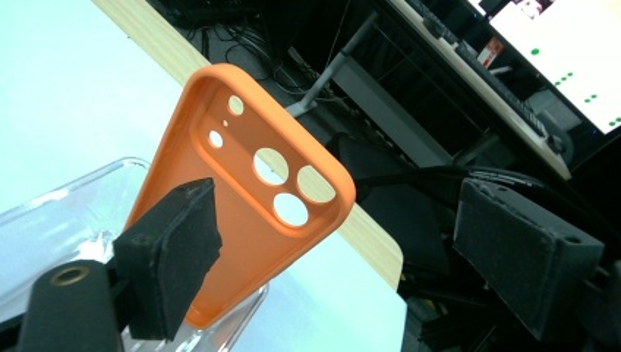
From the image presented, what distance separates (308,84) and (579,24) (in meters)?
1.272

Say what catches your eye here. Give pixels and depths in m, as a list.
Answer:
- tray (66, 213): 0.150 m
- lit monitor (571, 50): 1.115 m
- case (235, 220): 0.146 m

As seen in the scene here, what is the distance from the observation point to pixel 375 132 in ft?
6.680

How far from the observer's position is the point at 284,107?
1.650 m

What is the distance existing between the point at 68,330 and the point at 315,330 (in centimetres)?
23.6

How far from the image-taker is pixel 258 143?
0.124 m

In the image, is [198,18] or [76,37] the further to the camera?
[198,18]

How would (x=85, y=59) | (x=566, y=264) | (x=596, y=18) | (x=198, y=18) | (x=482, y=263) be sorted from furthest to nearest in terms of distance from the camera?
(x=198, y=18) → (x=596, y=18) → (x=85, y=59) → (x=482, y=263) → (x=566, y=264)

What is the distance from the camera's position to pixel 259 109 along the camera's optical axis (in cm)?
10.5

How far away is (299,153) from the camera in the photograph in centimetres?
10.6

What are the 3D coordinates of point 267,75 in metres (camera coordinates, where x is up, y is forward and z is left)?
(0.549, 1.732, 0.228)

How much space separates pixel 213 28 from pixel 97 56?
1.584m

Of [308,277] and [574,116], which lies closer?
[308,277]

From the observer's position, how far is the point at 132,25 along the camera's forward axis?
36.8 centimetres

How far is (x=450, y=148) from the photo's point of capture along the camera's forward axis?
5.366 ft

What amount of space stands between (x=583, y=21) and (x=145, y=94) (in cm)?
141.4

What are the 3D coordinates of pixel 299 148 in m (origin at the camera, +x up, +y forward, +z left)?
(0.009, 0.106, 0.003)

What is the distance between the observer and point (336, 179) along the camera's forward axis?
0.350 ft
